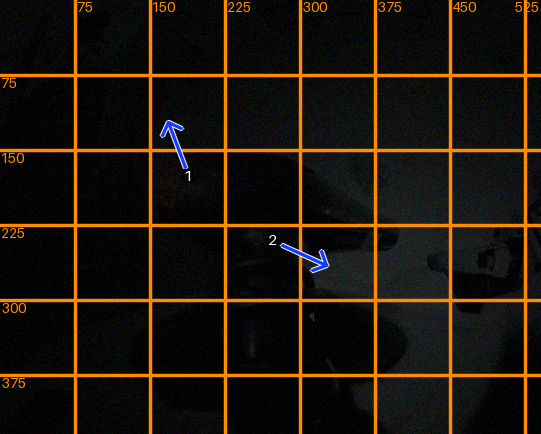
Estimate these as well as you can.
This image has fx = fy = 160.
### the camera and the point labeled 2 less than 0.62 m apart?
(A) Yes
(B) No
A

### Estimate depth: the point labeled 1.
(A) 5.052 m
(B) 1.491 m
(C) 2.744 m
C

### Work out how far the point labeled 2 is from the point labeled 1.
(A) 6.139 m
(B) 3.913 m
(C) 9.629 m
B

